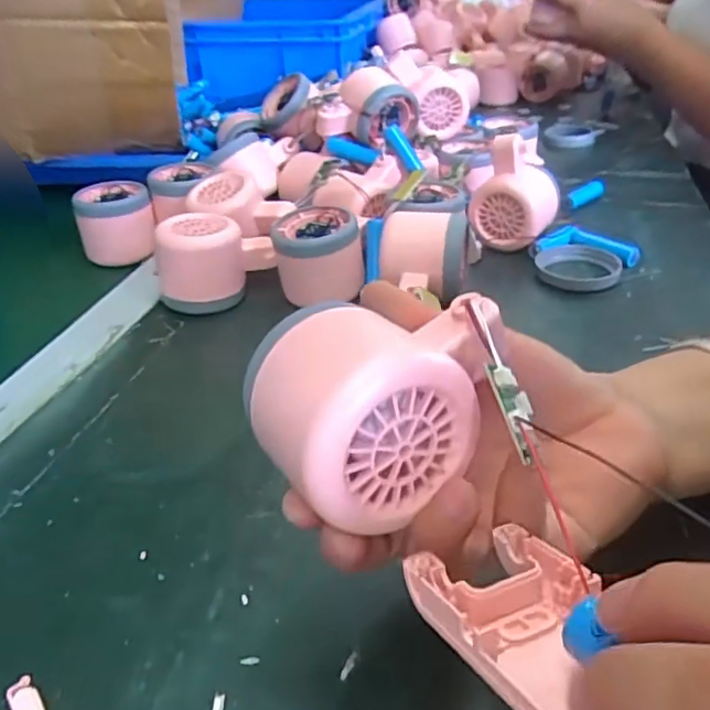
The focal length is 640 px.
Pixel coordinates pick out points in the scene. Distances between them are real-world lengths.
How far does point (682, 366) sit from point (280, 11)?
117.7cm

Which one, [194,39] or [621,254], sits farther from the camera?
[194,39]

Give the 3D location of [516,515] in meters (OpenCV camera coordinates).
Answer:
(0.047, 0.046, 0.186)

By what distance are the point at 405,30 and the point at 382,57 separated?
0.119 metres

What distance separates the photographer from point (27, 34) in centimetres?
54.3

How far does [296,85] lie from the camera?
1.941 feet

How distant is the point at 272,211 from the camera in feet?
1.565

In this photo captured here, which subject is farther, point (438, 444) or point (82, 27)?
point (82, 27)

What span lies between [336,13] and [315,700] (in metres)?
1.248

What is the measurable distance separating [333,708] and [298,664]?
0.020 m

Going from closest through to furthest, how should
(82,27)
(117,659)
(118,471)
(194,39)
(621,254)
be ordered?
(117,659)
(118,471)
(621,254)
(82,27)
(194,39)

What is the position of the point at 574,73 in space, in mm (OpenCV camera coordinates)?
(330, -423, 967)

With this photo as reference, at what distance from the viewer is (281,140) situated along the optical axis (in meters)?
0.570

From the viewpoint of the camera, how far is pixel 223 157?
1.770ft

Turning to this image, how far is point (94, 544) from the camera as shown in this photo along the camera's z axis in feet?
0.901

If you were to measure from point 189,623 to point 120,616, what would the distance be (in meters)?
0.026

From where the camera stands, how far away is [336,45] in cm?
84.8

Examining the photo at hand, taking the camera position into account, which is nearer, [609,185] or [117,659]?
[117,659]

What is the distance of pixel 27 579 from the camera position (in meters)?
0.259

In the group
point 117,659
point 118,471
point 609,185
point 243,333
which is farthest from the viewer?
point 609,185

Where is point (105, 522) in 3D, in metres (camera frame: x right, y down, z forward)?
(-0.110, 0.074, 0.284)

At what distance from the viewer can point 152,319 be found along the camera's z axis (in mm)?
433

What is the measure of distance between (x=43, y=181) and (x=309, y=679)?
575 millimetres
